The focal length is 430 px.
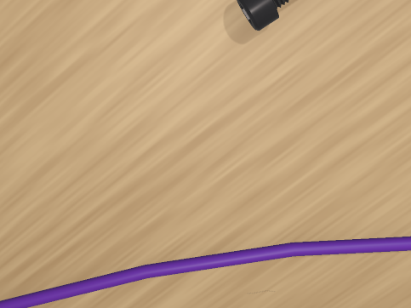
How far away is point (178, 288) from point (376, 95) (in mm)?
119

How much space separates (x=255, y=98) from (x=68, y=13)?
0.266 feet

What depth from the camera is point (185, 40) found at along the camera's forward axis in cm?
16.9

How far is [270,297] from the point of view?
19.9cm

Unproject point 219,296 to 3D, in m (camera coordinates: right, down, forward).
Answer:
(0.007, 0.065, 0.199)

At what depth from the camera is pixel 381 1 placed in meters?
0.17

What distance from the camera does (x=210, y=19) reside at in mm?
167

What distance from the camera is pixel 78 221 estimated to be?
0.19 meters

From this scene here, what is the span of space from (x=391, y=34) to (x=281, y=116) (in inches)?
2.06

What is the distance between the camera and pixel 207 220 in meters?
0.19

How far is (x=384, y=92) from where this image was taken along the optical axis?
0.17m

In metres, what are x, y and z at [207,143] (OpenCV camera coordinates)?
(0.001, -0.004, 0.180)

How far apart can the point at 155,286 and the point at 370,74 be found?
0.425 feet

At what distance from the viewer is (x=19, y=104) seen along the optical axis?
0.18 metres

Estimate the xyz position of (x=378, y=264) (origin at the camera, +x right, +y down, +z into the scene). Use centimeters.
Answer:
(7.6, 4.8, 19.4)

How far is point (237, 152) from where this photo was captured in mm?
181
